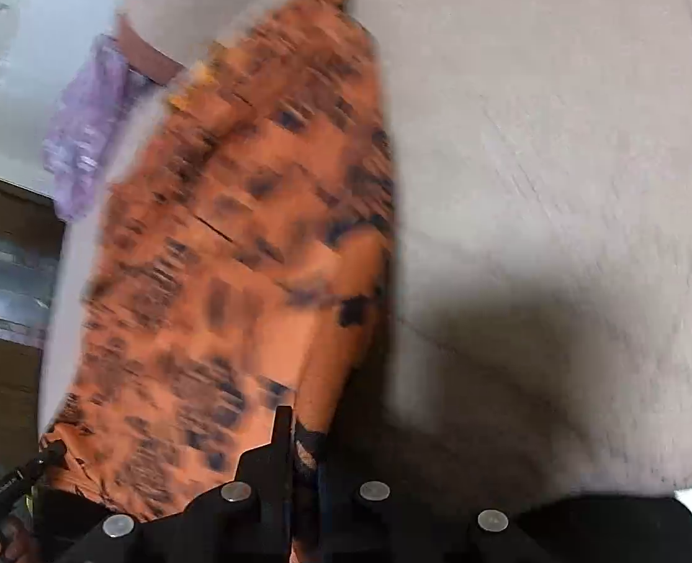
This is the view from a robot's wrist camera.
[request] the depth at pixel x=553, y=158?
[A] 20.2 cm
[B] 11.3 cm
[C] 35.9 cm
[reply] B
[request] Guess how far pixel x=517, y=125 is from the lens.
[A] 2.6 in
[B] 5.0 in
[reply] B
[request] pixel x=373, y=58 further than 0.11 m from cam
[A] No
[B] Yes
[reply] B
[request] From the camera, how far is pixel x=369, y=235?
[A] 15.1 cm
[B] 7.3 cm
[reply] A
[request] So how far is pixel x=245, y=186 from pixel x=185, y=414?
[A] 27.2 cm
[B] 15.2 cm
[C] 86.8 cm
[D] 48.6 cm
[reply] B
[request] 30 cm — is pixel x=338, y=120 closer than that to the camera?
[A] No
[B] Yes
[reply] B
